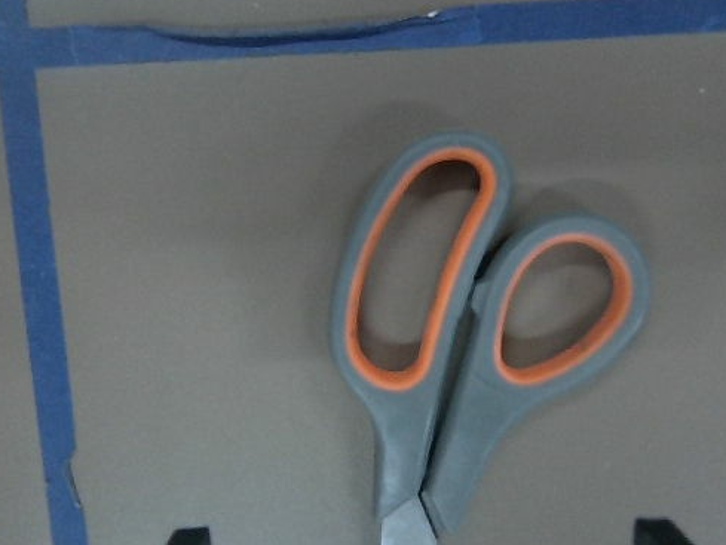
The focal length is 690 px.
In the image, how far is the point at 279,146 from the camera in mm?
181

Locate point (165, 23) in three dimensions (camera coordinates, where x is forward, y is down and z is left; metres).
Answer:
(0.177, -0.063, 0.050)

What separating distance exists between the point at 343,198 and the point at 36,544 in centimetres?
13.2

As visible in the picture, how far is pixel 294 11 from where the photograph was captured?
0.580 ft

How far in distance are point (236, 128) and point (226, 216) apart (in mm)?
23

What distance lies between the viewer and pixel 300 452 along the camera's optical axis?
192mm

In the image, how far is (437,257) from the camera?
0.185m

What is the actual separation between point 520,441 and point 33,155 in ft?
0.500

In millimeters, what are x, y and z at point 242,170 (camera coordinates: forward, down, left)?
(182, -27, 32)

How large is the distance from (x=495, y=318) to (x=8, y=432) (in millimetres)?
137

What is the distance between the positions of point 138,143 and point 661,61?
0.450 ft

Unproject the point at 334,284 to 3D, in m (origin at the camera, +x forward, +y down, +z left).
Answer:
(0.185, 0.003, 0.008)

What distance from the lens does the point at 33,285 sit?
7.28 inches

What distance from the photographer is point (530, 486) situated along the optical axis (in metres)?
0.194

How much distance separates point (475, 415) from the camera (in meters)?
0.181

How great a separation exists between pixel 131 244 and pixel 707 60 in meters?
0.158

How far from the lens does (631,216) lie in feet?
0.605

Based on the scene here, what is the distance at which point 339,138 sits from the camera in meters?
0.181
